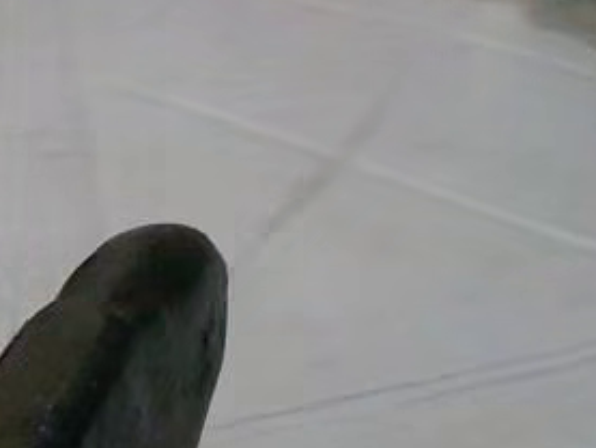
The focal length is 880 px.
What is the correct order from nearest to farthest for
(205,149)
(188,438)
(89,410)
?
(89,410)
(188,438)
(205,149)

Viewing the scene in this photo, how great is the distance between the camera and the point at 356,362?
18.7 centimetres

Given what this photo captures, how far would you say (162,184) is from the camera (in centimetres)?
25.0

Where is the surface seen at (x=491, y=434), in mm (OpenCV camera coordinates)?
(38, 41, 169)

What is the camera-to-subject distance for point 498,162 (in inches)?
10.24

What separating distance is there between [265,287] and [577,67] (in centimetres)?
17.3

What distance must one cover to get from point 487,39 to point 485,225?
0.439ft

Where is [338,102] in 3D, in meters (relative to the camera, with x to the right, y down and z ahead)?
(0.014, -0.040, 0.293)

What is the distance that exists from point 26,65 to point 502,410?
0.702 feet

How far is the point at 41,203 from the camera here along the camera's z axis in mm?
242

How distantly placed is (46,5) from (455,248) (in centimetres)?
21.8

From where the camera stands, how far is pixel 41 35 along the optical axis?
0.339 metres

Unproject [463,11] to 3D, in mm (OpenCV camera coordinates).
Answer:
(70, -90, 366)

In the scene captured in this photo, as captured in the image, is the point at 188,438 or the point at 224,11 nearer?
the point at 188,438

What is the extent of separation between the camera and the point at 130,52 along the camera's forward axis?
0.326m

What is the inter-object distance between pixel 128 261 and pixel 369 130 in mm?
192

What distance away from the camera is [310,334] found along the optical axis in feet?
0.643

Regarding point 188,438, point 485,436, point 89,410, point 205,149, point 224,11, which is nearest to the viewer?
point 89,410

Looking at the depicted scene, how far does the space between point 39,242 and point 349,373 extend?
0.293ft

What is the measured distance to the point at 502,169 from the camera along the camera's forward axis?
256mm

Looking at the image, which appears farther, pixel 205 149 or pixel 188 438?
pixel 205 149

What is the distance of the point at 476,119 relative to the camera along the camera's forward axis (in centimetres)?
28.3
